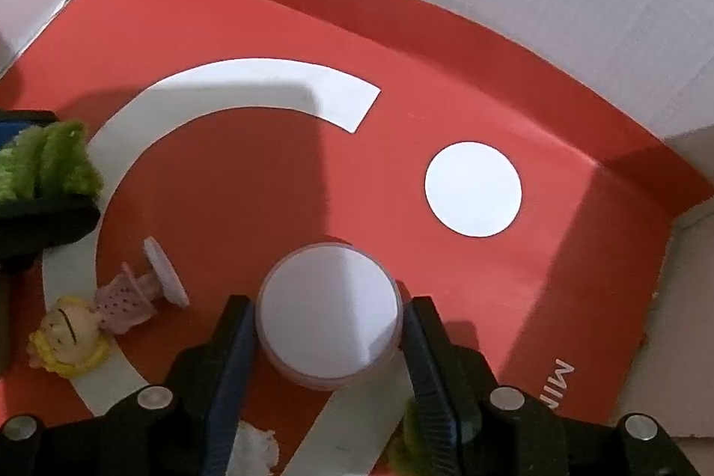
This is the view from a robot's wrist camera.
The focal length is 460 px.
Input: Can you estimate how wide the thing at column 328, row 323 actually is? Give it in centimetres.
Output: That'd be about 3.6 cm.
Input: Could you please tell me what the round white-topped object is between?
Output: It is between the two black fingers of the gripper.
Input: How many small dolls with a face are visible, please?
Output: There is one small doll visible.
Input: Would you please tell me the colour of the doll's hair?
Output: Yellow
